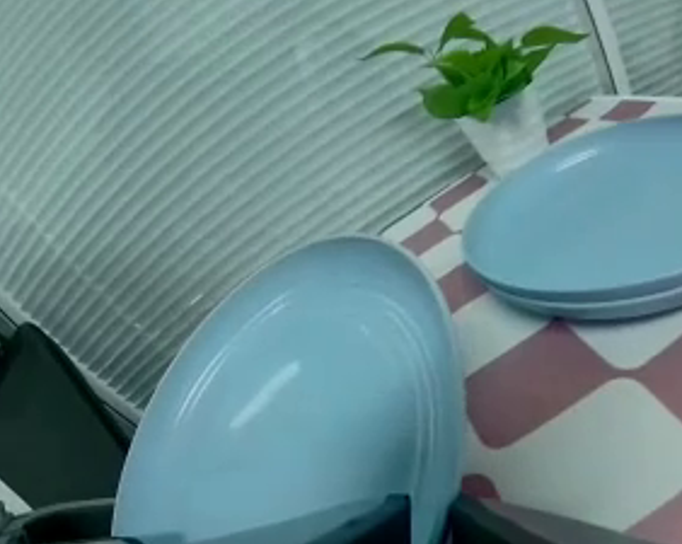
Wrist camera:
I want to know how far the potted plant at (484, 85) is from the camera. 15 in from the camera.
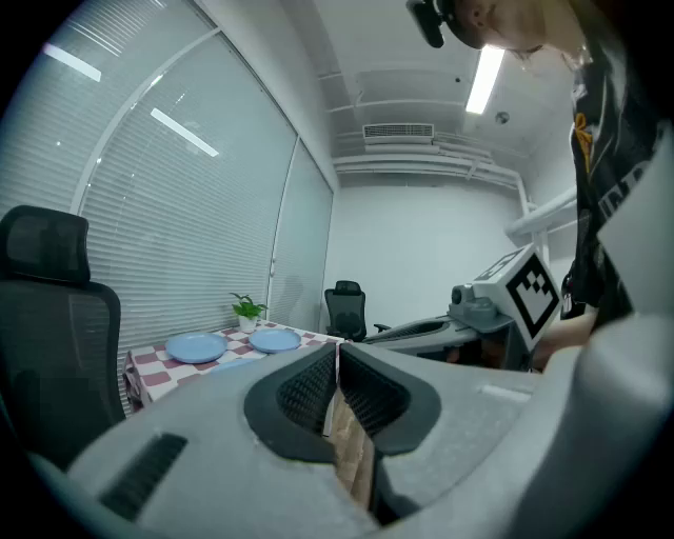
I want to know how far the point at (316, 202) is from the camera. 73 in from the camera.
